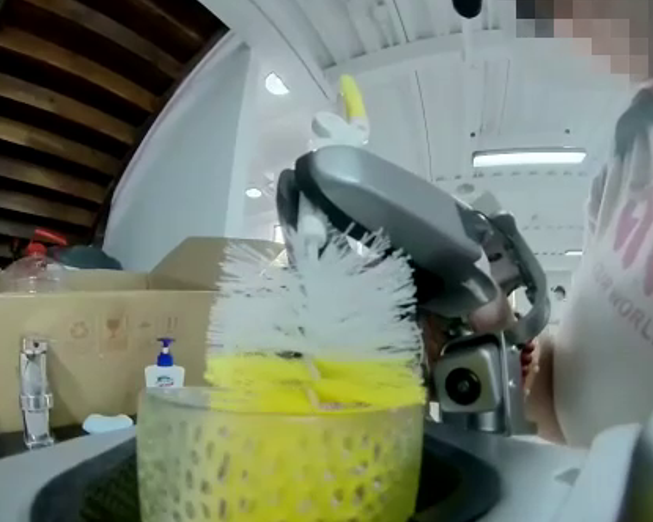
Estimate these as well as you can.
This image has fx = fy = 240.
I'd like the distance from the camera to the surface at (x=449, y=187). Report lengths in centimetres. about 300.5 centimetres
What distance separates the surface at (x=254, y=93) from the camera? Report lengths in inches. about 46.6 inches
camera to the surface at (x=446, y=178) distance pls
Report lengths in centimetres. about 303.7 centimetres
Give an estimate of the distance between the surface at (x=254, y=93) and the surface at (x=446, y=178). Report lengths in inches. about 104.3 inches
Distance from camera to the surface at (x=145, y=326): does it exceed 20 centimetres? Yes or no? yes
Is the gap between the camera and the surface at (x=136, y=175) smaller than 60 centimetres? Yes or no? no
